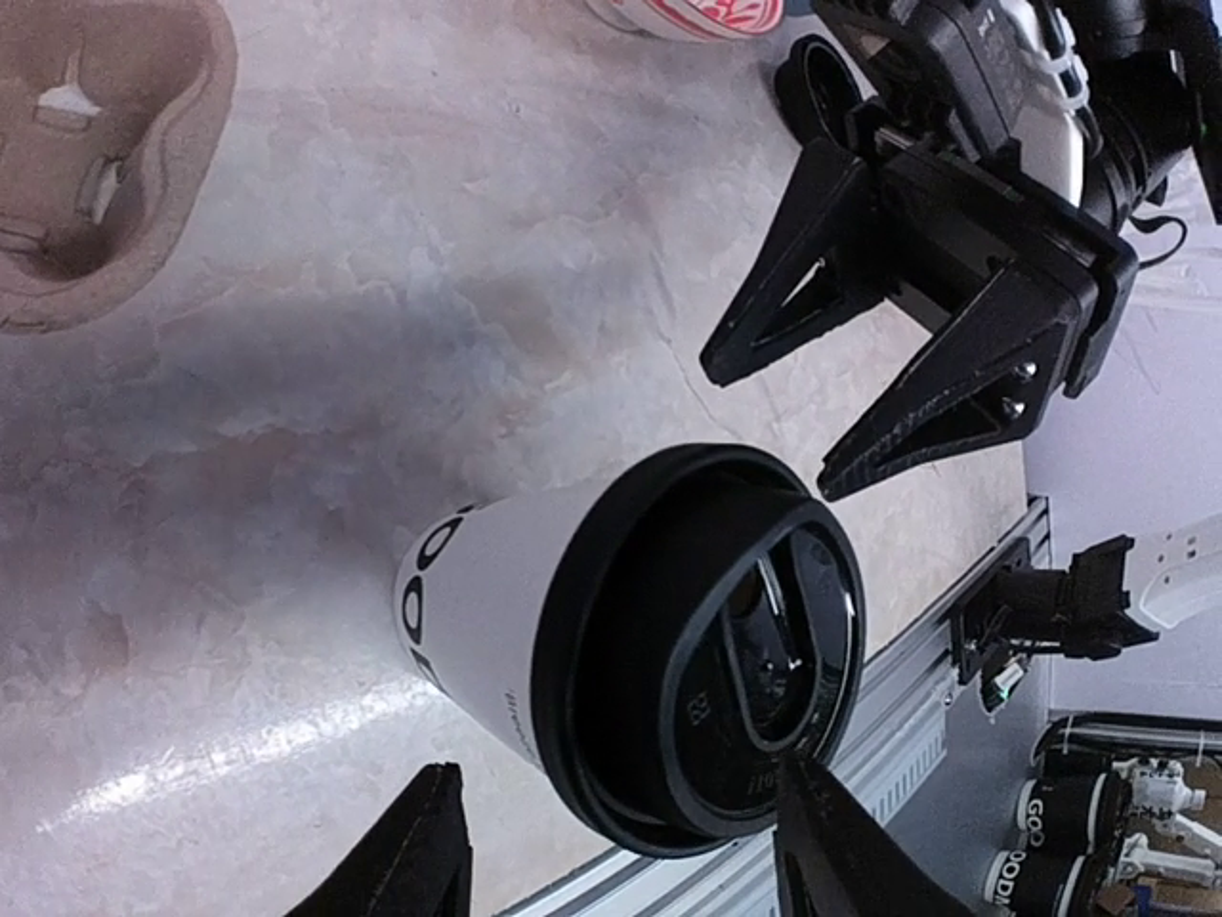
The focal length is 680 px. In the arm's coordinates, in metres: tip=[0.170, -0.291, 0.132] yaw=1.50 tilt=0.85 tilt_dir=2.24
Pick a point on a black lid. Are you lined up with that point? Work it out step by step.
Black lid: at (701, 629)
Going straight down, the gripper lands at: (557, 764)
Offset right in the picture ≈ 0.017 m
Offset up in the picture ≈ 0.024 m
Picture right, in the arm's axes = (cos(yaw), sin(yaw)) = (cos(1.50), sin(1.50)) = (0.071, 0.997)
Picture up, in the arm's axes = (-sin(yaw), cos(yaw)) = (-0.997, 0.071)
Move = offset right · picture right + offset up · picture up = 0.017 · (0.071, 0.997) + 0.024 · (-0.997, 0.071) = (-0.023, 0.019) m
Goal = tip + move = (0.170, -0.291) + (-0.023, 0.019) = (0.147, -0.272) m
Distance to move = √((-0.023)² + 0.019²) = 0.030 m
Lined up (within 0.02 m)? 0.030 ≥ 0.02, so no
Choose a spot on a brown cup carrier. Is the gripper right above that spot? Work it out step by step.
Brown cup carrier: at (117, 86)
Going straight down, the gripper lands at: (557, 764)
Offset right in the picture ≈ -0.089 m
Offset up in the picture ≈ 0.166 m
Picture right, in the arm's axes = (cos(yaw), sin(yaw)) = (cos(1.50), sin(1.50)) = (0.071, 0.997)
Picture up, in the arm's axes = (-sin(yaw), cos(yaw)) = (-0.997, 0.071)
Move = offset right · picture right + offset up · picture up = -0.089 · (0.071, 0.997) + 0.166 · (-0.997, 0.071) = (-0.172, -0.077) m
Goal = tip + move = (0.170, -0.291) + (-0.172, -0.077) = (-0.002, -0.368) m
Distance to move = √((-0.172)² + (-0.077)²) = 0.188 m
Lined up (within 0.02 m)? 0.188 ≥ 0.02, so no
